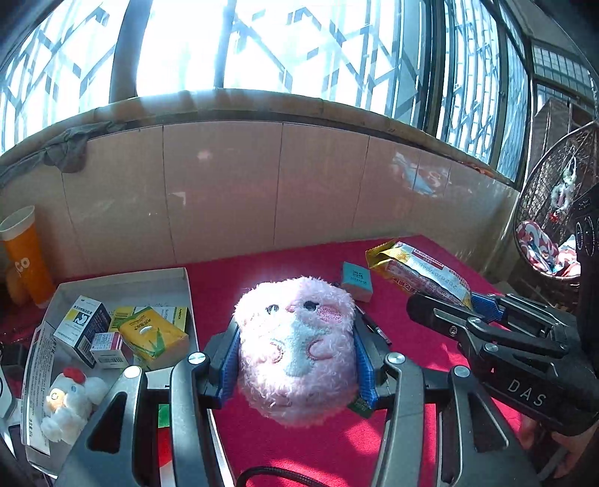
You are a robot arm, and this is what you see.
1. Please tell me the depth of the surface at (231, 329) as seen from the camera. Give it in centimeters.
9.9 centimeters.
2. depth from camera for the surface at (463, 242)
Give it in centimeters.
91.4 centimeters.
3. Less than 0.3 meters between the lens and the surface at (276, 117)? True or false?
False.
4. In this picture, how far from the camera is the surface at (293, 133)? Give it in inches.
14.3 inches.
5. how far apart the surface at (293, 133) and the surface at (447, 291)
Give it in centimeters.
35.2 centimeters.
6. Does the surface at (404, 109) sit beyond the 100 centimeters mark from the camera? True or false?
False.
